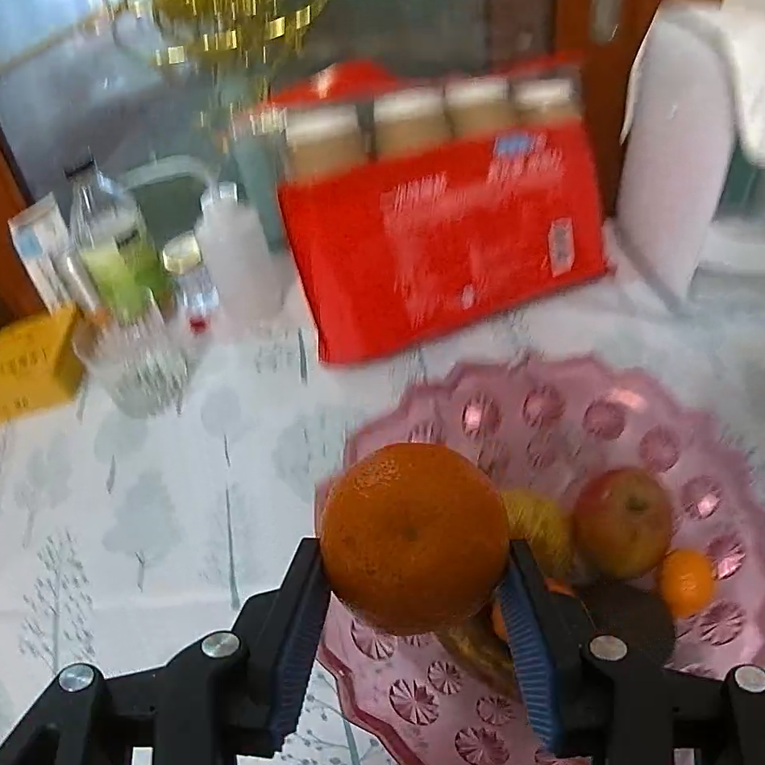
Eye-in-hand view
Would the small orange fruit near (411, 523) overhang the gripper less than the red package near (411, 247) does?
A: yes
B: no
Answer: A
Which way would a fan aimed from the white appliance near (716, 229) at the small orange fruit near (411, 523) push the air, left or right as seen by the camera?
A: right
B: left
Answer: B
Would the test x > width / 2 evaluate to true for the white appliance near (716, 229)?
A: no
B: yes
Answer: B
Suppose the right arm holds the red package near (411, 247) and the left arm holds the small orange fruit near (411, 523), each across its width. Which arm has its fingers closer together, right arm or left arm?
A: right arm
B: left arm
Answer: B
